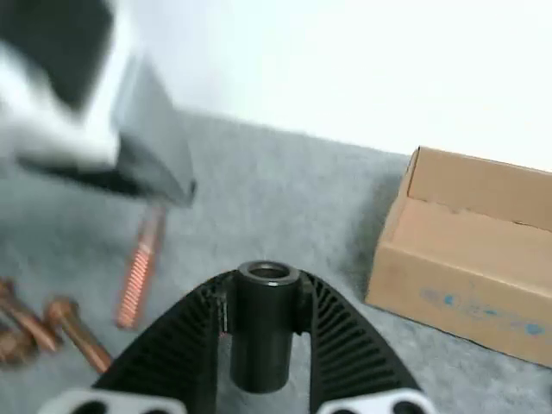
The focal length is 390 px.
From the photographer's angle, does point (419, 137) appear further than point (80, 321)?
Yes

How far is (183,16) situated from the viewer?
1.555 ft

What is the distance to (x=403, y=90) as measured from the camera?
0.41 m

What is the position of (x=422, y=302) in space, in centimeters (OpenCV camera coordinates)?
(7.9, 5.5, 22.4)

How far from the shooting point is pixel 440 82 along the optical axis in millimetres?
392

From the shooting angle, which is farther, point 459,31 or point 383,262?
point 459,31

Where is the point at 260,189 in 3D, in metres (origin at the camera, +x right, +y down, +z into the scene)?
(-0.024, -0.017, 0.364)

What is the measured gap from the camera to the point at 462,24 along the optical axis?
359mm

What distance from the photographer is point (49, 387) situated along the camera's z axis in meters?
0.21

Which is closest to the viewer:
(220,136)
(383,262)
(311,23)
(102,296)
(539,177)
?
(383,262)

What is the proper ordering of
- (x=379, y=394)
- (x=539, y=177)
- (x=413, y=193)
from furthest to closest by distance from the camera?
(x=413, y=193)
(x=539, y=177)
(x=379, y=394)

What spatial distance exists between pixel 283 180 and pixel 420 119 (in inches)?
6.57

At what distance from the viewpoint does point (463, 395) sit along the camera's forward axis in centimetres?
20.6

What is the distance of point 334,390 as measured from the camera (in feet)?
0.26

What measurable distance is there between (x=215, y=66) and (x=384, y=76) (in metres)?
0.21

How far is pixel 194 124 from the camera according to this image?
1.557 feet

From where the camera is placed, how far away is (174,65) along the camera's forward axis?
0.52 meters

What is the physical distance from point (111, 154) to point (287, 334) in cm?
7.1

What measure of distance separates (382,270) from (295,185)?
164 millimetres

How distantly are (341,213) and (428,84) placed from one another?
173 mm

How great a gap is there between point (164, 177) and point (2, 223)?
260 mm

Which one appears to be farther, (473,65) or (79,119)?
(473,65)

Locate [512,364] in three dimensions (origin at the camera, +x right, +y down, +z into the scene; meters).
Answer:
(0.129, 0.089, 0.221)
